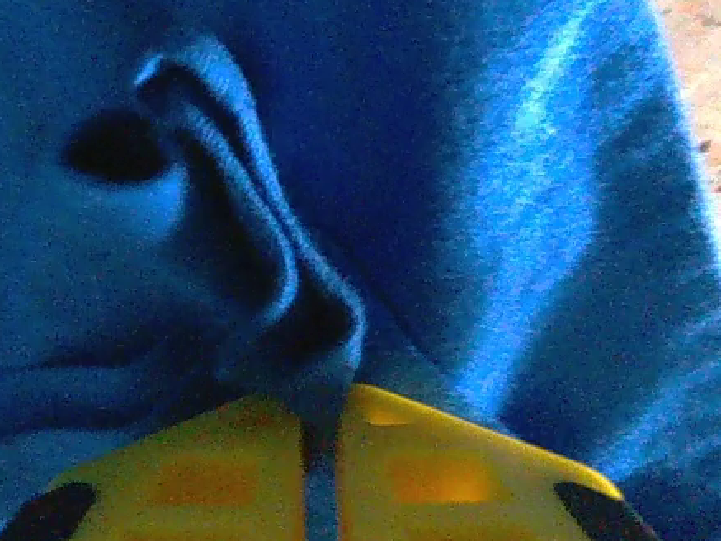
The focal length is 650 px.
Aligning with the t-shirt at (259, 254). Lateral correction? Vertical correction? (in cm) Left by 0.8 cm, up by 2.6 cm
